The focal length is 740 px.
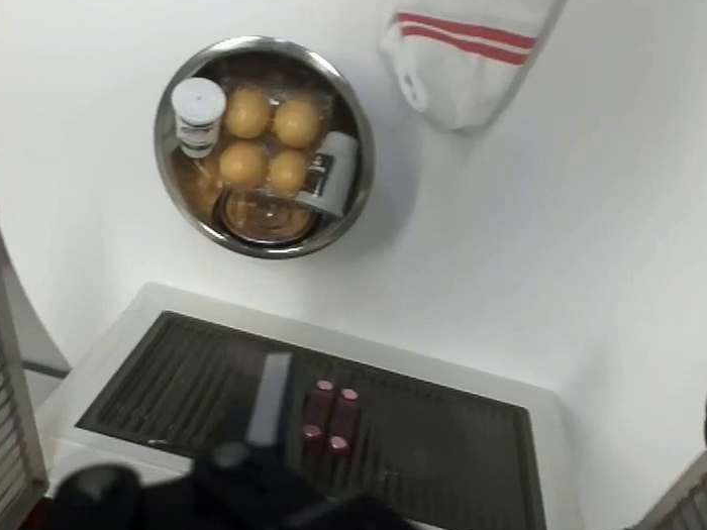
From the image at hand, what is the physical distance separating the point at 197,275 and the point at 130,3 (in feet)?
0.90

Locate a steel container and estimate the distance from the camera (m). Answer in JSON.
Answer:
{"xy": [367, 154], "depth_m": 0.676}

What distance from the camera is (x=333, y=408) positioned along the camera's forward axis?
2.247 ft

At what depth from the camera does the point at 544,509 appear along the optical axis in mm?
631

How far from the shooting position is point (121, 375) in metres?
0.66

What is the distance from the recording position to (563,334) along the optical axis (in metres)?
0.76

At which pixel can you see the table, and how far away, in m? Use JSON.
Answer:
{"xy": [673, 141], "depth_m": 0.665}

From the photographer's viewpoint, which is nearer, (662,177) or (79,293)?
(662,177)

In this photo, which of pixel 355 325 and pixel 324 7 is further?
pixel 355 325

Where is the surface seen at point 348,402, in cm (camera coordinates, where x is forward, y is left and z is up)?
(70.0, 0.4, -13.1)

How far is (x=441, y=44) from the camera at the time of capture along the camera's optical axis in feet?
2.11

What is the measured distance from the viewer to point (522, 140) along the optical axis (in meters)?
0.69

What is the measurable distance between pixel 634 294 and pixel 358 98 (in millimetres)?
331

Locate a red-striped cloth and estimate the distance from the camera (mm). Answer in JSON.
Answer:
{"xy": [466, 81], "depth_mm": 650}

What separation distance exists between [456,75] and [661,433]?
444 millimetres

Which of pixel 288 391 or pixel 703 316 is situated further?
pixel 703 316

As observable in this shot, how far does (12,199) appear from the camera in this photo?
805mm

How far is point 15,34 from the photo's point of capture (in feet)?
2.41

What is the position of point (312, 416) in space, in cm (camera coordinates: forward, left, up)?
(67.0, 3.7, -13.8)

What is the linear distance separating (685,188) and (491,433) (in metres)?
0.29
